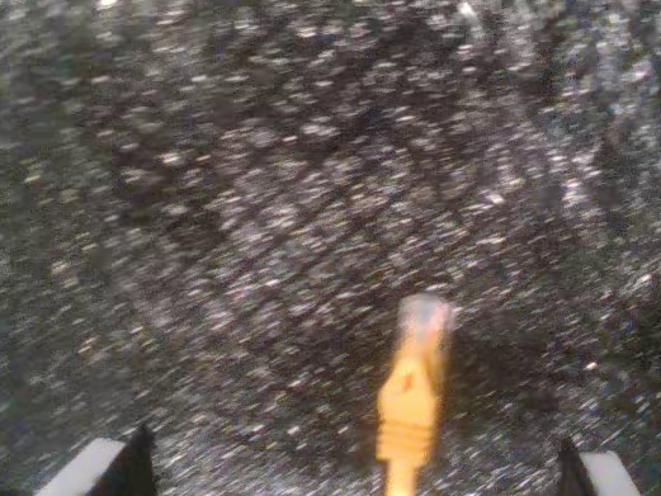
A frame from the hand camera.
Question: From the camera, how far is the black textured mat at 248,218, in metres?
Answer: Around 0.178 metres.

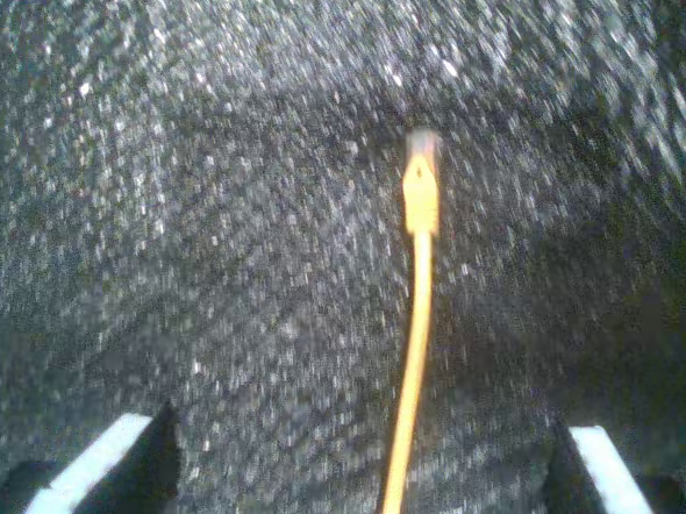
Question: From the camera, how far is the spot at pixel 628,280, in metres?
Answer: Around 0.279 metres.

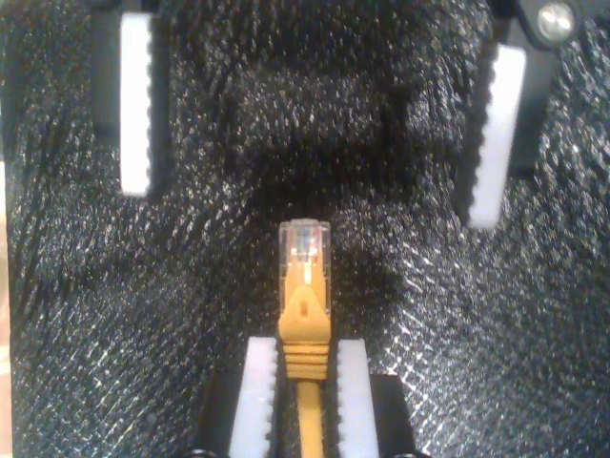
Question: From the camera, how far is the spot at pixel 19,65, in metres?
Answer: Around 0.418 metres.

